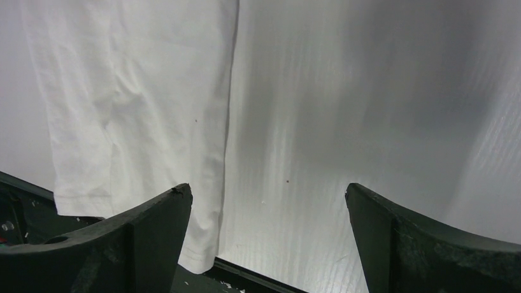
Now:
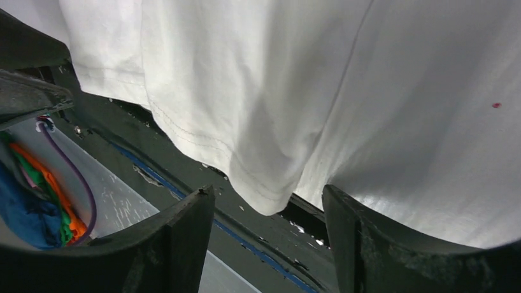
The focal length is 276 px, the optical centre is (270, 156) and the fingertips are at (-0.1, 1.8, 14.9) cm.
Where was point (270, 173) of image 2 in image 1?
[196, 243]
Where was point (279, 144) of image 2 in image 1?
[197, 219]
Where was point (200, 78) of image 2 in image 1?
[147, 191]
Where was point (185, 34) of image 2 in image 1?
[136, 165]
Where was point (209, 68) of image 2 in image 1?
[152, 185]
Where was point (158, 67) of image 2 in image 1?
[120, 189]
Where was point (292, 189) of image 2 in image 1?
[214, 253]
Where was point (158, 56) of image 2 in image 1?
[120, 182]
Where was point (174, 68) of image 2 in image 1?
[130, 188]
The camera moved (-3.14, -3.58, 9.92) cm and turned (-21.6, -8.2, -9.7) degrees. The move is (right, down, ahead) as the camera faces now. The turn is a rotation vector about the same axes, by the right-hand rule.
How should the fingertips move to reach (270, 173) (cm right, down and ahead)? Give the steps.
Same point in image 1: (196, 243)
Lens distortion: small
With the camera's turn undone = (196, 243) rotated by (21.6, 8.2, 9.7) degrees = (235, 126)
Disparity in y = 126 - 173 = -47 px
Pixels from centre = 126 - 156 = -30 px
Depth = (focal length · move down - pixels from centre · move ahead) / disparity = (276 · (-3.58) - (-30) · 9.92) / (-47) = (-988.08 - (-297.6)) / (-47) = -690.48 / (-47) = 14.7 cm
Right of the camera = (x - centre x) · depth / focal length = (270 - 270) · 14.7 / 276 = 0.0 cm
Down from the camera = (y - centre y) · depth / focal length = (173 - 156) · 14.7 / 276 = 0.9 cm
From the fingertips = (right, down, depth) - fingertips = (0.0, 0.9, 14.7) - (-0.1, 1.8, 14.9) = (0.1, -0.9, -0.2) cm
Would closing now pinch that exact spot? maybe
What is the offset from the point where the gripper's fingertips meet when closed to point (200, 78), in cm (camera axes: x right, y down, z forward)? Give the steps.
Same point in image 1: (147, 191)
Lens distortion: small
With the camera's turn undone = (147, 191) rotated by (21.6, 8.2, 9.7) degrees = (193, 69)
Disparity in y = 69 - 78 = -9 px, too small to triangulate
Depth by eye ≈ 14.4 cm
Right of the camera = (x - centre x) · depth / focal length = (200 - 270) · 14.4 / 276 = -3.7 cm
Down from the camera = (y - centre y) · depth / focal length = (78 - 156) · 14.4 / 276 = -4.1 cm
From the fingertips = (right, down, depth) - fingertips = (-3.7, -4.1, 14.4) - (-0.1, 1.8, 14.9) = (-3.6, -5.9, -0.5) cm
Would closing now pinch that exact spot? no
